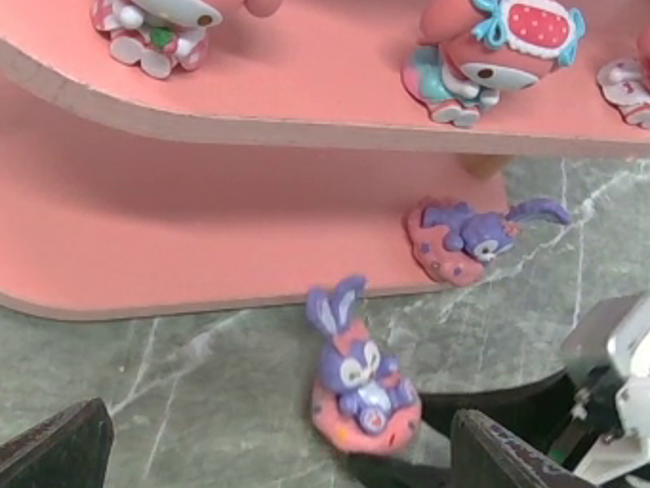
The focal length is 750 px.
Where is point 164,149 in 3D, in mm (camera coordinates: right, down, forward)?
(-91, -53, 429)

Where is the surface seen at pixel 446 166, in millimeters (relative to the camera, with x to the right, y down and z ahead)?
(85, -53, 535)

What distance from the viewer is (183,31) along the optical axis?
0.734ft

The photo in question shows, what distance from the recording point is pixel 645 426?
26.6 cm

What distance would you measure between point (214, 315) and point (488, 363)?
0.20m

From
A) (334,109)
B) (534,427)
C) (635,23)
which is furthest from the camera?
(635,23)

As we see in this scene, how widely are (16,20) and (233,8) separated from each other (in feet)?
0.21

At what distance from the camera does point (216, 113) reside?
24.0 cm

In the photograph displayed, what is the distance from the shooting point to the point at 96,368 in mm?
381

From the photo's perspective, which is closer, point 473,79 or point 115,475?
point 473,79

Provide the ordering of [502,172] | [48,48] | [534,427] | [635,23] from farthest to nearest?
[502,172] → [635,23] → [534,427] → [48,48]

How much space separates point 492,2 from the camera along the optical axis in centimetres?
24.8

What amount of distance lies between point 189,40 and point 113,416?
0.22 m

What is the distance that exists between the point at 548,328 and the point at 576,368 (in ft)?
0.93

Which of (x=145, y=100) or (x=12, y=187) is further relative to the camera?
(x=12, y=187)

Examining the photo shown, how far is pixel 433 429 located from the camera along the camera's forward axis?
0.42 m

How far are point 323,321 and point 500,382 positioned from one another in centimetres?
16.3

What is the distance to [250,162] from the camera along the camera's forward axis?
45.4 cm

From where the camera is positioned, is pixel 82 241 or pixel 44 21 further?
pixel 82 241

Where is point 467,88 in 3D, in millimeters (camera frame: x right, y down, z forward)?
(51, -55, 277)

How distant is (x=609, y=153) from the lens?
0.36 m

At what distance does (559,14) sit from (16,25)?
0.558 ft

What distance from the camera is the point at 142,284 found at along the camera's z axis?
0.38 meters
